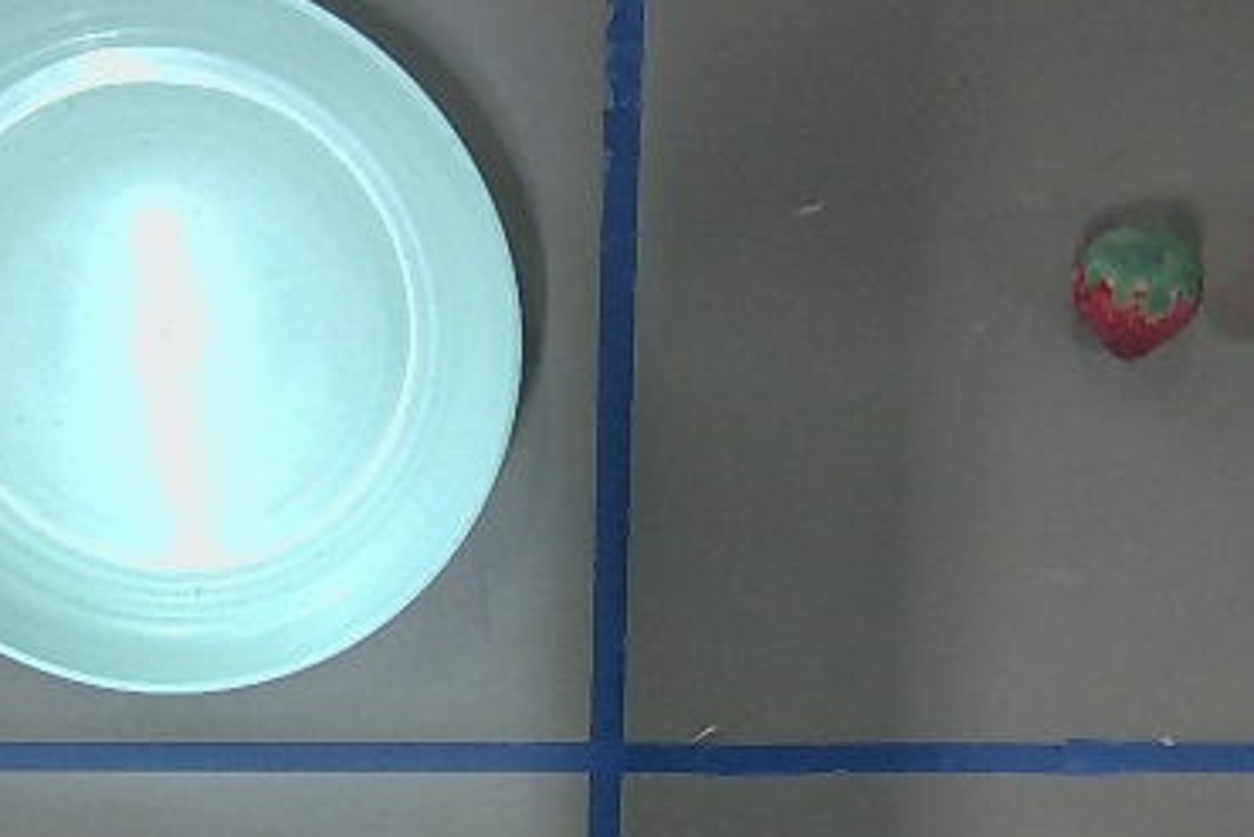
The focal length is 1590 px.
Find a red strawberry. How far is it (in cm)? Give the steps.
Location: (1140, 279)
Opposite edges: (1105, 234), (1170, 333)
Size in the image = sqrt((1170 - 1105)**2 + (333 - 234)**2) = 118 px
True size ~ 3.1 cm
Depth = focal length * true size / size in the image = 1590 * 3.1 / 118 = 41.8 cm
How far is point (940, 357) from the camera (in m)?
0.440
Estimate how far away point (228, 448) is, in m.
0.448
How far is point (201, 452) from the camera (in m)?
0.449
